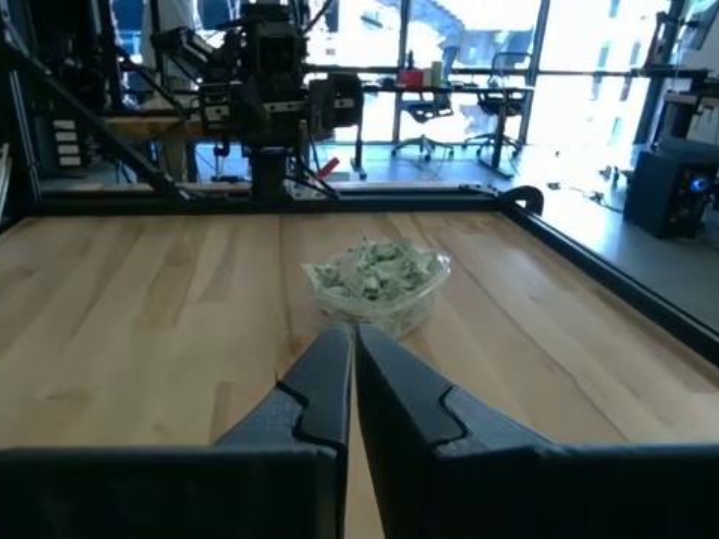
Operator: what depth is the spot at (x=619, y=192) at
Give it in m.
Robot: 3.916 m
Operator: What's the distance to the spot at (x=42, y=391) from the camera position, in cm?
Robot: 33.2 cm
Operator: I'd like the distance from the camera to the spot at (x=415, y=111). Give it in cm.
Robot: 460.7 cm
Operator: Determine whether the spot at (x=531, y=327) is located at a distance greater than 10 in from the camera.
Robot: Yes
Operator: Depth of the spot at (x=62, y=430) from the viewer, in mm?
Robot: 301 mm
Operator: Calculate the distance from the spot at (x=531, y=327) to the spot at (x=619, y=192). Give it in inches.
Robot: 155.8 in
